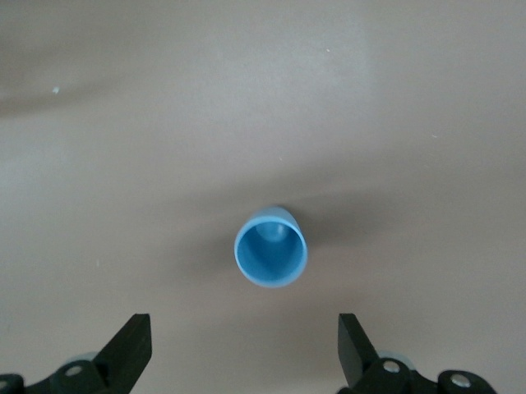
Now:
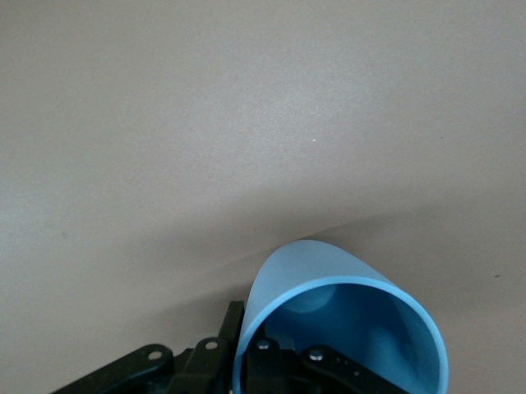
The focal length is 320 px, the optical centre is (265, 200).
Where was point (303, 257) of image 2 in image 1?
[266, 213]
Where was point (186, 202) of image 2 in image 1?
[214, 182]
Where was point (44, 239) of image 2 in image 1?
[141, 195]
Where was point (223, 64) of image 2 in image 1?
[237, 115]
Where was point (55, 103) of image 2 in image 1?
[151, 128]
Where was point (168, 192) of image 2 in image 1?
[205, 177]
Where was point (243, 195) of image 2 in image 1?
[243, 181]
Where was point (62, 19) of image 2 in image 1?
[157, 86]
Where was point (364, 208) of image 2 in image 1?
[302, 192]
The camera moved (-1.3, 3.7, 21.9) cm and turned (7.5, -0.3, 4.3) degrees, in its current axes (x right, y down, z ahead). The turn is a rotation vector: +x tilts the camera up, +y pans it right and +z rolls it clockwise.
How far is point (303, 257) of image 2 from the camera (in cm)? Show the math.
Same point in image 1: (266, 213)
Lens distortion: small
Without the rotation = (266, 213) rotated by (-7.5, 0.3, -4.3) degrees = (270, 255)
Shift in x = 270 - 303 = -33 px
Pixels from centre = 270 - 265 = 5 px
Depth = (focal length * move right - pixels from centre * move ahead) / shift = (320 * (-1.3) - 5 * 21.9) / (-33) = (-416 - 109.5) / (-33) = -525.5 / (-33) = 15.9 cm
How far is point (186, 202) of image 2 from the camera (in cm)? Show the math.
Same point in image 1: (214, 182)
Lens distortion: small
Without the rotation = (214, 182) rotated by (-7.5, 0.3, -4.3) degrees = (216, 228)
Shift in x = 216 - 186 = 30 px
Pixels from centre = 216 - 265 = -49 px
Depth = (focal length * move right - pixels from centre * move ahead) / shift = (320 * (-1.3) - (-49) * 21.9) / 30 = (-416 - (-1073.1)) / 30 = 657.1 / 30 = 21.9 cm
